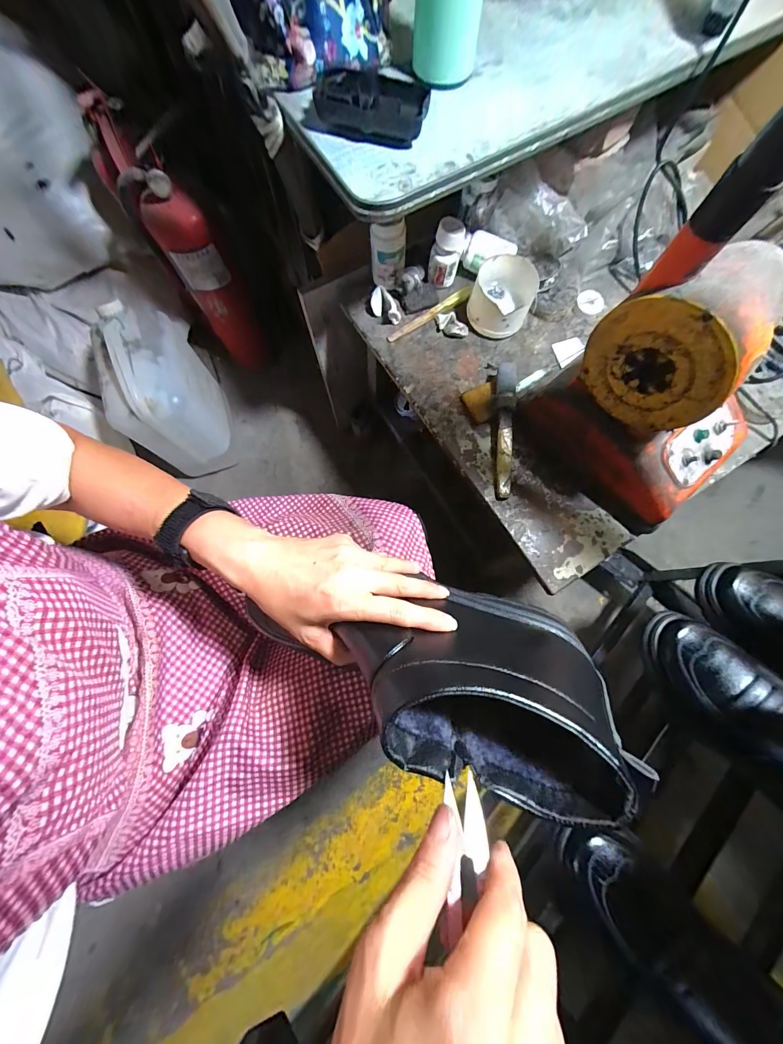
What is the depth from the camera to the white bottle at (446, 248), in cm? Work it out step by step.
Edge pixels: (457, 218), (436, 288)
Physical size across the view ≈ 10.7 cm
Size in the image = √((457 - 436)² + (288 - 218)²) = 73 px
Focal length ≈ 350 px
Distance = focal length · physical size / size in the image = 350 · 10.7 / 73 = 51.3 cm
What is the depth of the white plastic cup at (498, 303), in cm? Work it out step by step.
Edge pixels: (500, 255), (500, 340)
Physical size across the view ≈ 12.5 cm
Size in the image = 340 - 255 = 85 px
Distance = focal length · physical size / size in the image = 350 · 12.5 / 85 = 51.5 cm
